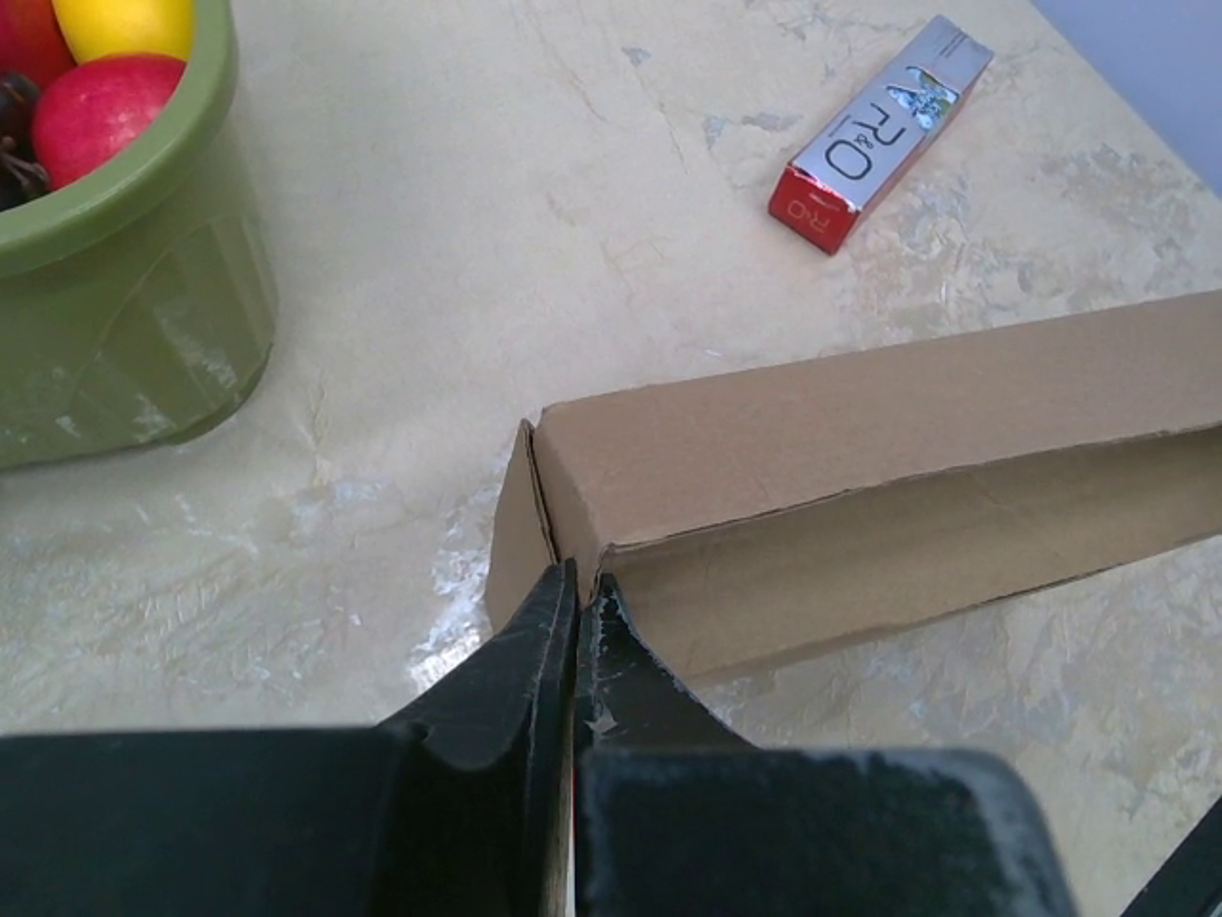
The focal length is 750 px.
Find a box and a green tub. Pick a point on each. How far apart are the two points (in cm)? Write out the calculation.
Box: at (1041, 421), depth ≈ 16.4 cm
Green tub: at (138, 297), depth ≈ 22.1 cm
Offset in the image plane ≈ 24.2 cm
Depth offset = 22.1 - 16.4 = 5.7 cm
Straight-line distance = √(offset in the image plane² + depth offset²) = √(24.2² + 5.7²) = 24.9 cm
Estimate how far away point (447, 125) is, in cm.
41.7
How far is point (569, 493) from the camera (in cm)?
14.0
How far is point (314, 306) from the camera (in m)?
0.36
